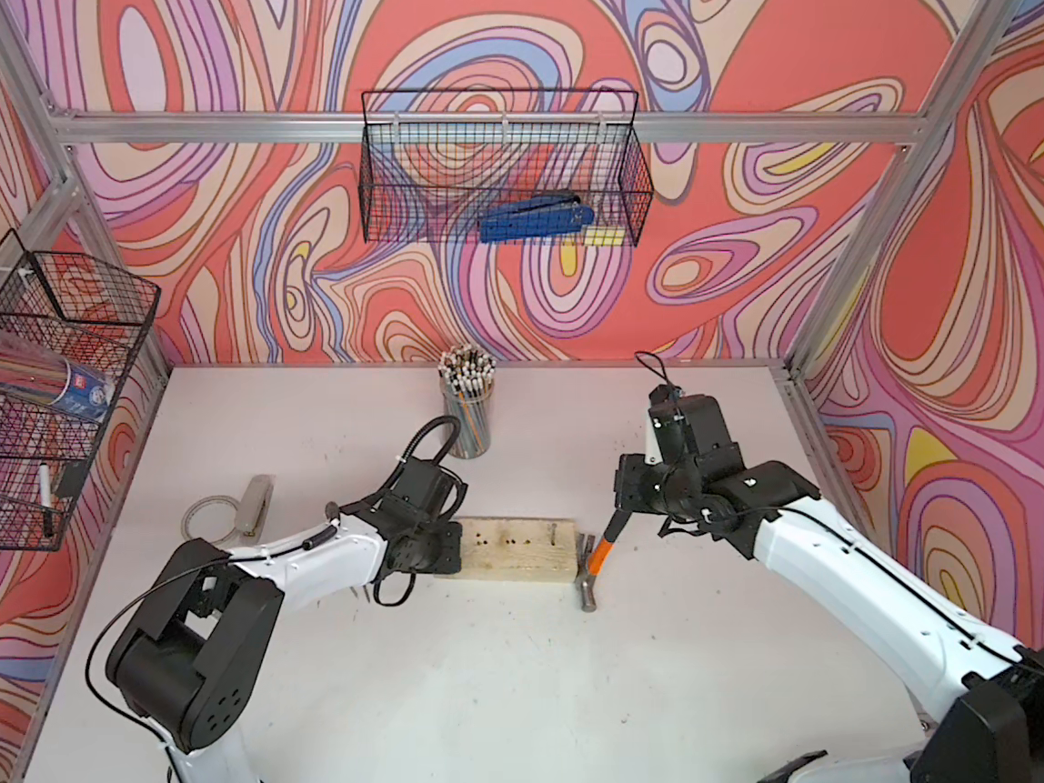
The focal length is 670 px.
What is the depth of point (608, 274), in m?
1.133
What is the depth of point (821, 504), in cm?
56.0
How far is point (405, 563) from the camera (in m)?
0.725
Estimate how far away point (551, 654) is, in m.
0.895
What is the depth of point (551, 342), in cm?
124.1
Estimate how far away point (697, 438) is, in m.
0.629
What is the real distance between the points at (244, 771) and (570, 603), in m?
0.486
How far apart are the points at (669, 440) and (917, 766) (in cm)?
31.2
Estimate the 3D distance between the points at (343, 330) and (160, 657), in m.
0.804
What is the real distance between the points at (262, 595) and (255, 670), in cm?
6.5
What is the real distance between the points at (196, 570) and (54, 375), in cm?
38.7
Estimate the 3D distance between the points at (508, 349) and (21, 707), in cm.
92.8
